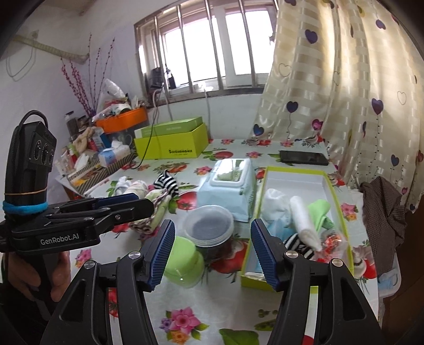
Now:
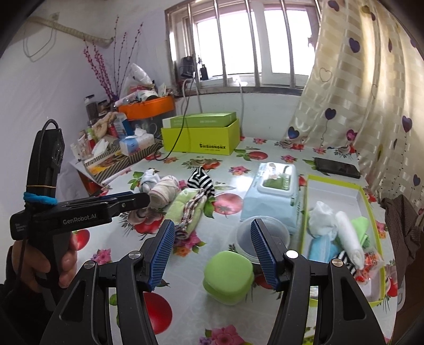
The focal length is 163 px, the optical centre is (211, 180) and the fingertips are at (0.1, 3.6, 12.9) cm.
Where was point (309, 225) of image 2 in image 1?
[261, 211]
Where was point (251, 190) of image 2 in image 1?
[204, 184]
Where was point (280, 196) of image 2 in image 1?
[230, 187]
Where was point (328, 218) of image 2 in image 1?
[277, 202]
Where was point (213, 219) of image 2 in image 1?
[175, 215]
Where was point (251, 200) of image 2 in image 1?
[203, 193]
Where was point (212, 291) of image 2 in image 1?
[170, 276]
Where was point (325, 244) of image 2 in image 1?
[275, 228]
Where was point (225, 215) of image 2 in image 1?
[186, 210]
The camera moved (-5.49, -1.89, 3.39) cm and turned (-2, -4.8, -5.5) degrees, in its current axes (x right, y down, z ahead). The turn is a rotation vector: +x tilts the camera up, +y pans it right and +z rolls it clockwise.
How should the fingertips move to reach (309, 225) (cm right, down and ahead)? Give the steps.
In image 1: (261, 211)
Lens distortion: too large to triangulate
Depth by eye ≈ 21.3 cm
Right of the camera ≈ 15.2 cm
Down from the camera ≈ 6.9 cm
Offset = (right, down, depth) - fingertips = (15.2, 6.9, 21.3) - (0.1, 3.6, 12.9) = (15.1, 3.3, 8.4) cm
Between the fingers? no
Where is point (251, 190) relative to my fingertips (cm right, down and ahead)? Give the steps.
In image 1: (204, 184)
Lens distortion: small
With the camera's turn undone = (204, 184) rotated by (2, 4.8, 5.5) degrees = (218, 178)
Disparity in x = 218 - 251 = -33 px
Pixels from centre = 218 - 211 = 7 px
Depth = (focal length × move right - pixels from centre × move ahead) / disparity = (163 × (-5.49) - 7 × 3.39) / (-33) = (-894.87 - 23.73) / (-33) = -918.6 / (-33) = 27.8 cm
Right of the camera = (x - centre x) × depth / focal length = (251 - 211) × 27.8 / 163 = 6.8 cm
Down from the camera = (y - centre y) × depth / focal length = (190 - 180) × 27.8 / 163 = 1.7 cm
Offset = (right, down, depth) - fingertips = (6.8, 1.7, 27.8) - (0.1, 3.6, 12.9) = (6.7, -1.9, 14.9) cm
Between the fingers? no
